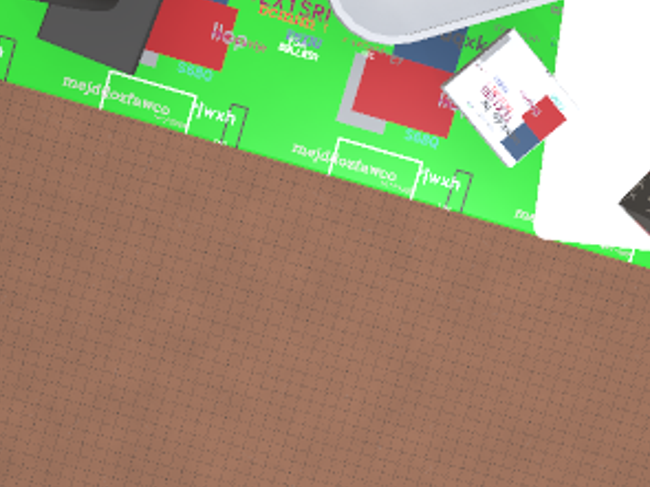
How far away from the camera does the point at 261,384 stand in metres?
1.639

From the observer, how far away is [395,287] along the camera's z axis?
162.1 centimetres

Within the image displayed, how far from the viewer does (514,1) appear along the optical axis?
0.904m

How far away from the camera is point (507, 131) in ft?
2.941

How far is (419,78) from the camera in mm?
916
